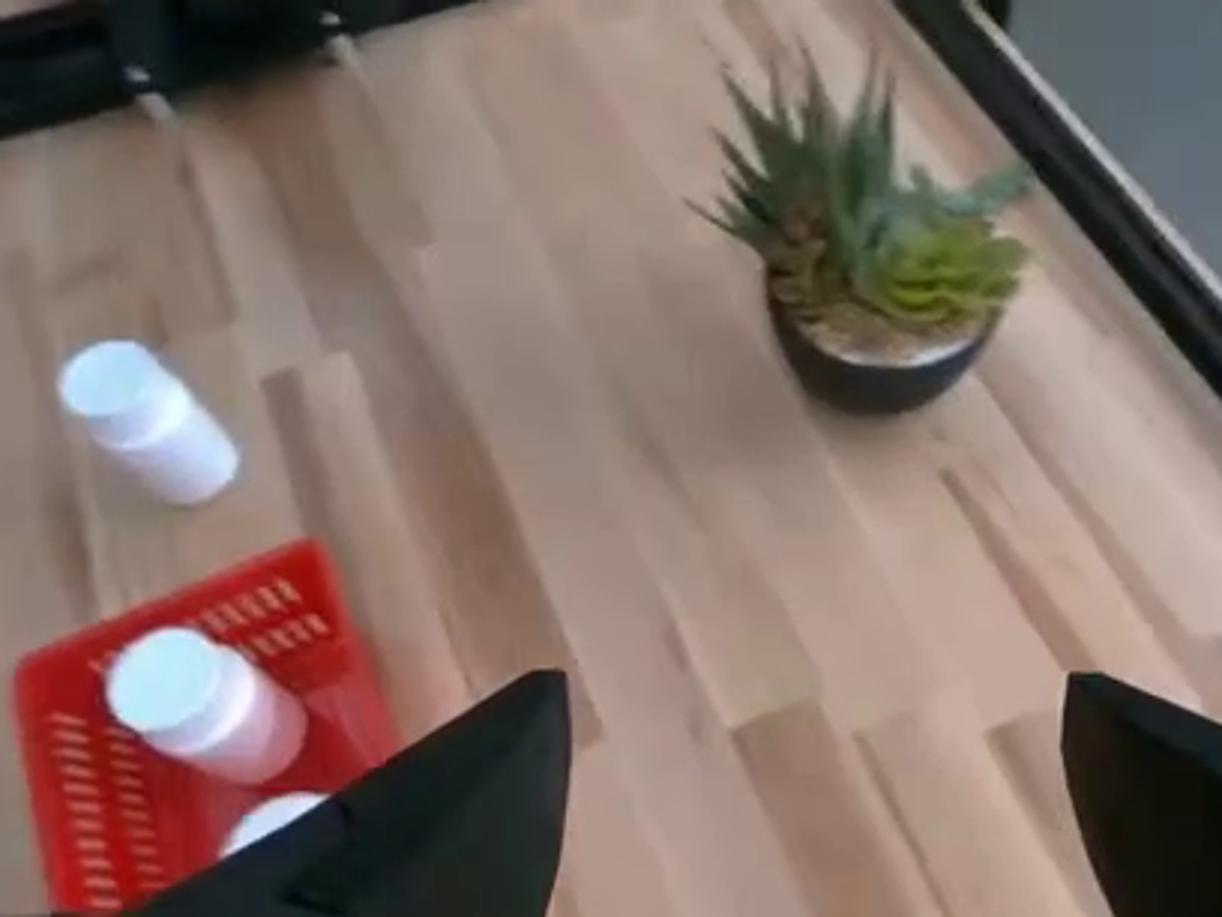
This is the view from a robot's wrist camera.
1. The all-white cylindrical bottle at (133, 403) would end up on which side, right or left, if the picture were turned through 360°?
left
2. Working up from the photo's lower edge, would the all-white cylindrical bottle at (133, 403) be met later than the small pill bottle at (193, 693)?
yes
